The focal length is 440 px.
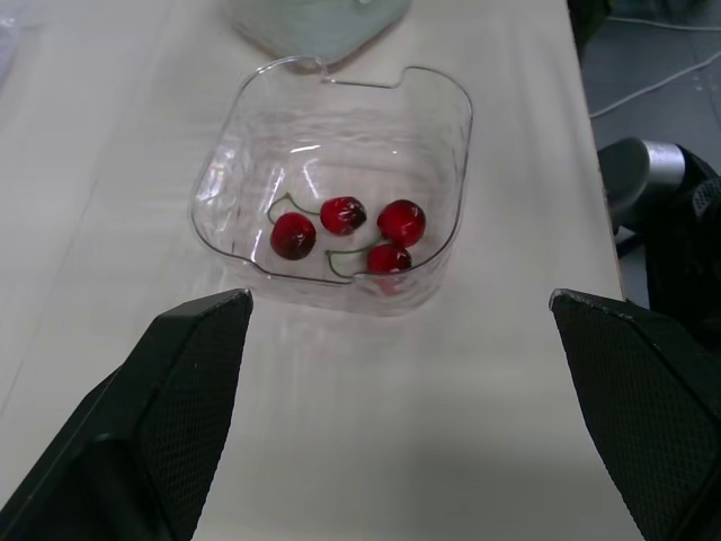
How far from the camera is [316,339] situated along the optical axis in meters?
0.282

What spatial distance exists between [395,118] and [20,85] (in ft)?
1.174

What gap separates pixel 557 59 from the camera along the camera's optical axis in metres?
0.387

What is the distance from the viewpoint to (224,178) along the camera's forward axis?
0.966ft

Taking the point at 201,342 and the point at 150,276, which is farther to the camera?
the point at 150,276

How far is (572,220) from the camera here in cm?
31.2

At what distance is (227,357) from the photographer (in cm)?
8.4

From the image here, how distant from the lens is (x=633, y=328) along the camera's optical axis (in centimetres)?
7.3

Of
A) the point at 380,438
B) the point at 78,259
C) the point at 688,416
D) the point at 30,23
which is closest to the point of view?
the point at 688,416

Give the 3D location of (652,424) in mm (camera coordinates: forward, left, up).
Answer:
(68, -45, -24)

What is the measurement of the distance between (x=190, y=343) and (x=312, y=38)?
13.81 inches

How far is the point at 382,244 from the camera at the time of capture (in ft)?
0.954

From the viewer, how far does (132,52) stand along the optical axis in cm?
42.5

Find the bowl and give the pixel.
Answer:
[445, 125]

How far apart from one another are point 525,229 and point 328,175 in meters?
0.151

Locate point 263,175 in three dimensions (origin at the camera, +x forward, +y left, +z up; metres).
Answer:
(0.332, 0.074, 0.071)

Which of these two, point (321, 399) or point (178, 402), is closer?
point (178, 402)
